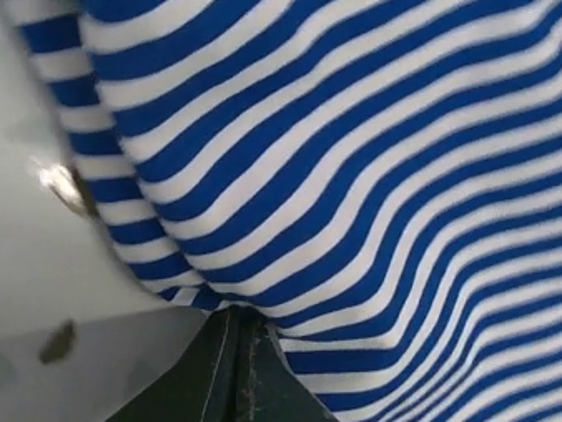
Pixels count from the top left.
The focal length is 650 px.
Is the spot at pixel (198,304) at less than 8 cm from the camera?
No
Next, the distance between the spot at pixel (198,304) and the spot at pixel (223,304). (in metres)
~0.006 m
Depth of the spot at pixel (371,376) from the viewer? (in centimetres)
~15.1 cm
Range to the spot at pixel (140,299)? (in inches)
~5.5 in
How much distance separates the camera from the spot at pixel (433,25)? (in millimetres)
~142 mm
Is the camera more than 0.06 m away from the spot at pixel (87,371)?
Yes
